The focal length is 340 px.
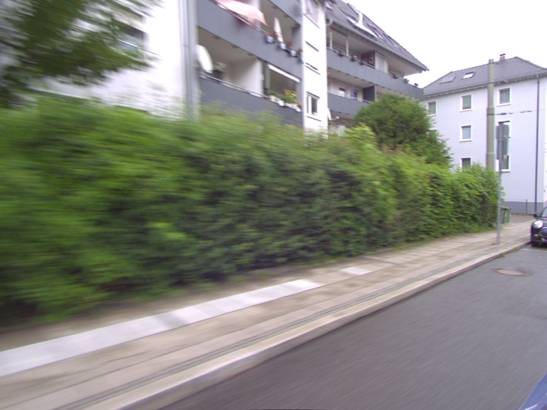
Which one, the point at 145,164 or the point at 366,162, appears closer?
the point at 145,164

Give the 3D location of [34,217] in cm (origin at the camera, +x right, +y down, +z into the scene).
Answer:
(-242, 12, 355)

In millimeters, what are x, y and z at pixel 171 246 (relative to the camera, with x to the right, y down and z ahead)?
(-1387, 553, 4719)

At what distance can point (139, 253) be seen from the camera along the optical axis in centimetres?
459

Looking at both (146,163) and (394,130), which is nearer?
(146,163)

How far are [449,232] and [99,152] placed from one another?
41.5 feet

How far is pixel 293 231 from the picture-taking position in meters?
6.64

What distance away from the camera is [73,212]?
389cm

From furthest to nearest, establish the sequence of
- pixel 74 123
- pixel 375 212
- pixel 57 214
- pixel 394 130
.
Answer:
pixel 394 130 > pixel 375 212 > pixel 74 123 > pixel 57 214

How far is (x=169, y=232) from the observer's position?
4.48 metres

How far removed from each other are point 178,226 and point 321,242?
3.44m

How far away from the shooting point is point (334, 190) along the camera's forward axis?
288 inches

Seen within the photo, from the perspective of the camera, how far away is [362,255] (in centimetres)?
787

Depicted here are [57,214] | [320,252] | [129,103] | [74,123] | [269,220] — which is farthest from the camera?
[320,252]

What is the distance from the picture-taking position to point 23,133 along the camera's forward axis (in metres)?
3.62

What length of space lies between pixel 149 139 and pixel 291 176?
8.31 ft

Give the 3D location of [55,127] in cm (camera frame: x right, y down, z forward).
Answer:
(-244, -84, 391)

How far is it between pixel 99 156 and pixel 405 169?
290 inches

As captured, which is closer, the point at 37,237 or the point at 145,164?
the point at 37,237

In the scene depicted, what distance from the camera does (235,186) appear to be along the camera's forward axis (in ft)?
17.4

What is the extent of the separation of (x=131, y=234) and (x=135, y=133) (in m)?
1.26

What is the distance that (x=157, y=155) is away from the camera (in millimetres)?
4425

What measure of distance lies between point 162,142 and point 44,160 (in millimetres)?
1299
